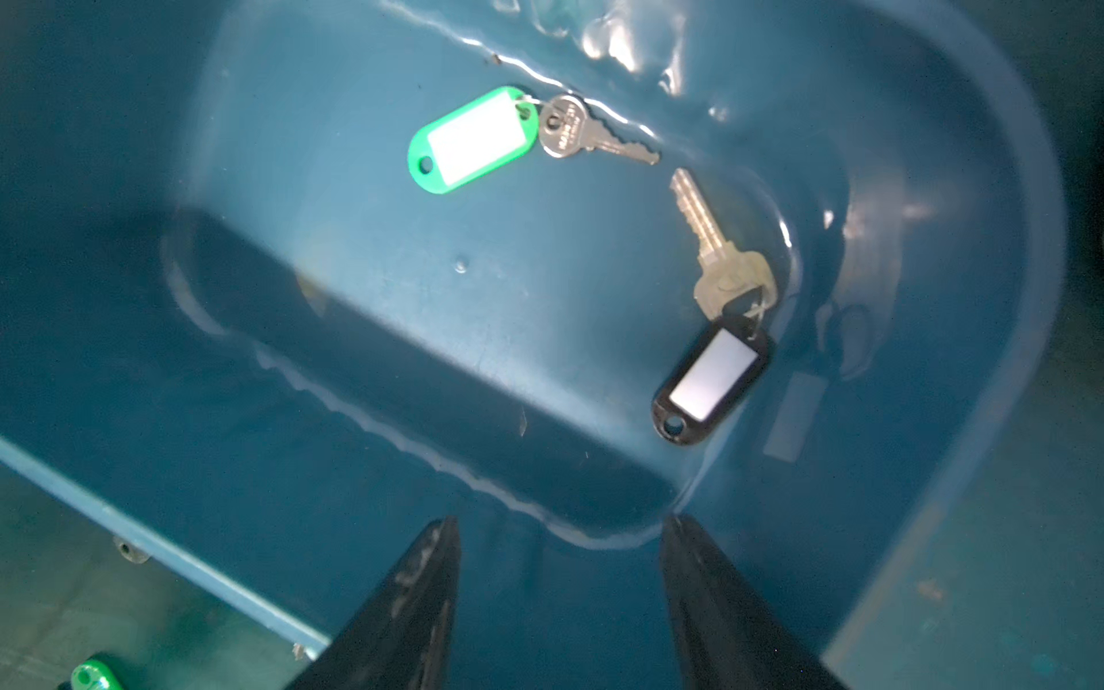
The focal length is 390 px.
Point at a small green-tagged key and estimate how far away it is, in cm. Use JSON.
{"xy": [485, 135], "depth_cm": 13.3}
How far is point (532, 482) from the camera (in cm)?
14.7
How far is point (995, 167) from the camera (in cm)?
7.0
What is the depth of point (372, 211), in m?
0.144
